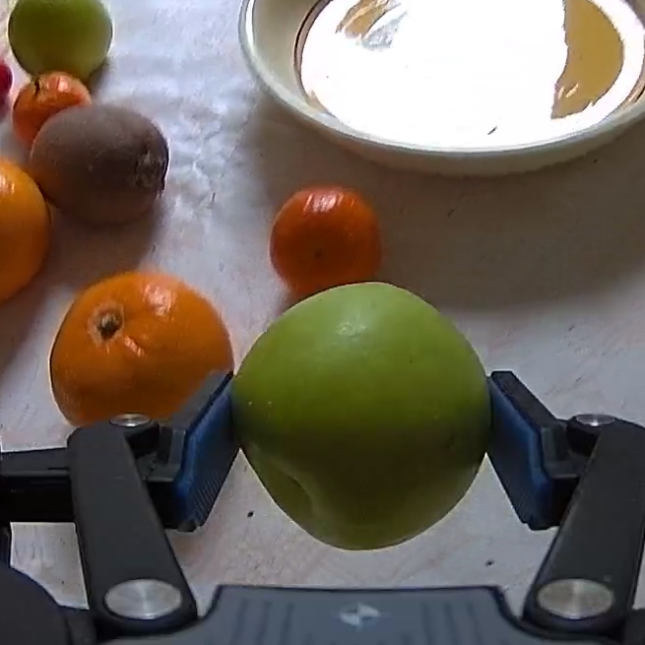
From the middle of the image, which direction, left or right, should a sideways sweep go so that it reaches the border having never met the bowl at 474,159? Left
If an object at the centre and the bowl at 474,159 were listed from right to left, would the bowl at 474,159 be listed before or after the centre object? Before
